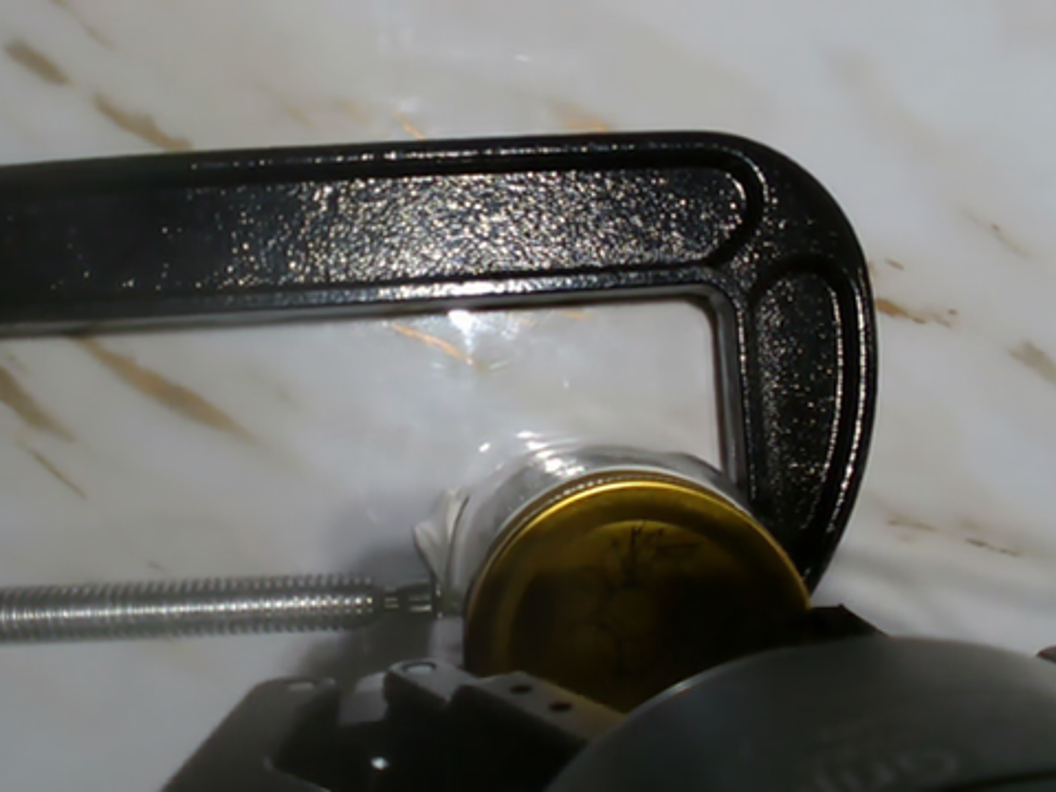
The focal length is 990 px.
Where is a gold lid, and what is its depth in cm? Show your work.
Pixel: (636, 584)
Edges: (465, 655), (761, 524)
Size in pixels = √((761 - 465)² + (655 - 524)²) = 324 px
Physical size ≈ 6.8 cm
Distance from the camera = focal length × physical size / size in pixels = 990 × 6.8 / 324 = 20.8 cm
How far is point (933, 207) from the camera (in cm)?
29.5
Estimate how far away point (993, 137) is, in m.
0.296
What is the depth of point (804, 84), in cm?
29.4
